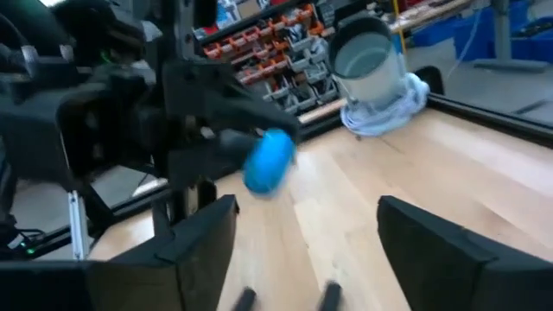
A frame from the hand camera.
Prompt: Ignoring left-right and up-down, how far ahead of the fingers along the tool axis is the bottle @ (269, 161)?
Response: Approx. 0.021 meters.

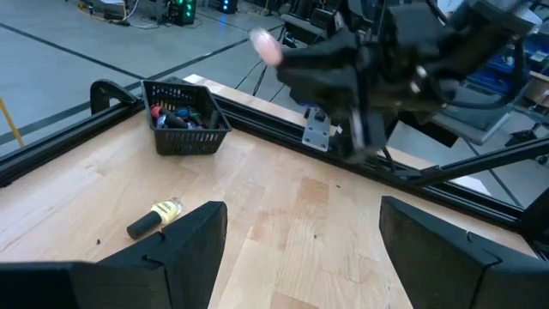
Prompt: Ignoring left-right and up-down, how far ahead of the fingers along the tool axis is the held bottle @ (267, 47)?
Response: Approx. 0.182 meters.

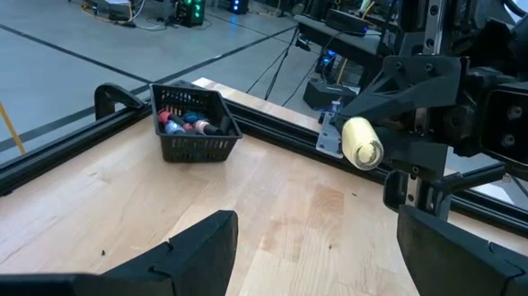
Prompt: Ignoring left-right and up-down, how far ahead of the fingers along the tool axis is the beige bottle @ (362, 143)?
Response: Approx. 0.055 meters.

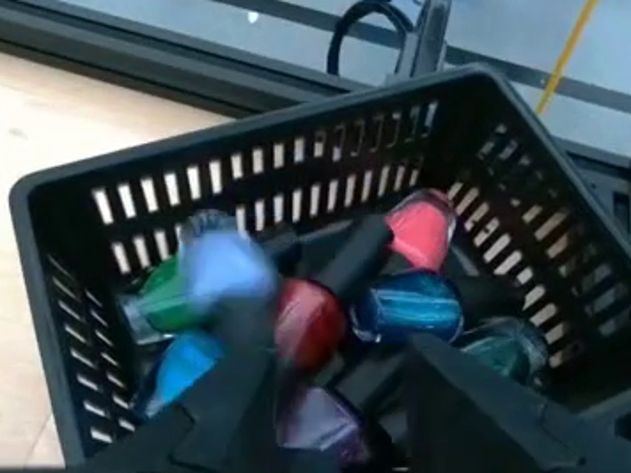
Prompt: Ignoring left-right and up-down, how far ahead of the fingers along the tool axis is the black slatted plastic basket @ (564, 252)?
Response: Approx. 0.069 meters.

